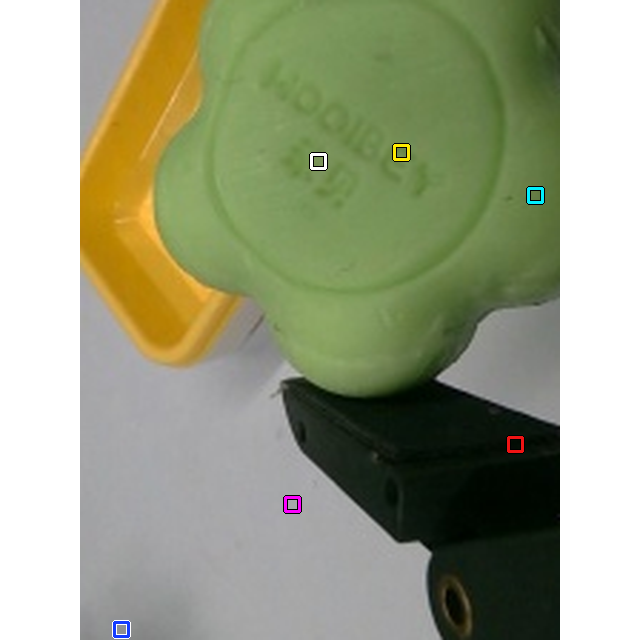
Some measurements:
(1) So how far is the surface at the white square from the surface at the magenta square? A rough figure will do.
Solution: Around 196 mm
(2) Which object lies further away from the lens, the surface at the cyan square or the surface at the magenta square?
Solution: The surface at the magenta square
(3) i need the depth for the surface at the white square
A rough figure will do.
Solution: Around 70 mm
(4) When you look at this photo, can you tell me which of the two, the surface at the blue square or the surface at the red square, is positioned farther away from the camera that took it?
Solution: The surface at the blue square
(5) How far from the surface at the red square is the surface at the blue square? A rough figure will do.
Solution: Around 297 mm
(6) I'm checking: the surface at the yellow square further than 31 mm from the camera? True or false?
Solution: True
